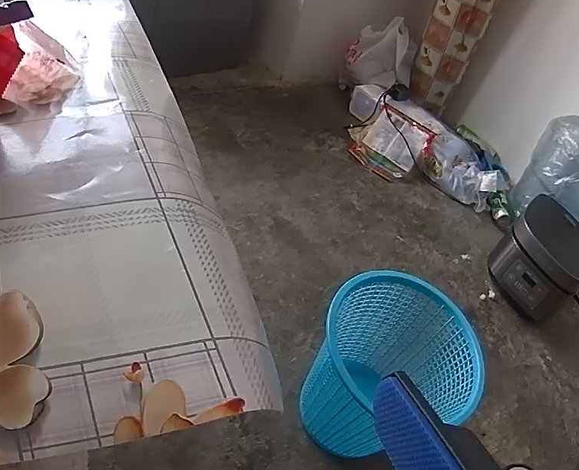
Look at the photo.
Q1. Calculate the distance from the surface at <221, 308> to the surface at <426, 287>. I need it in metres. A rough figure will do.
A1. Around 0.52 m.

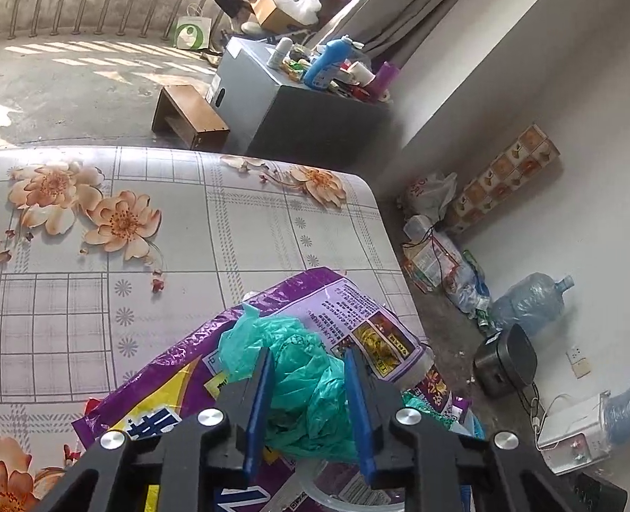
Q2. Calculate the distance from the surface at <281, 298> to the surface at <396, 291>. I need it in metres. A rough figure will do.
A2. Around 0.26 m.

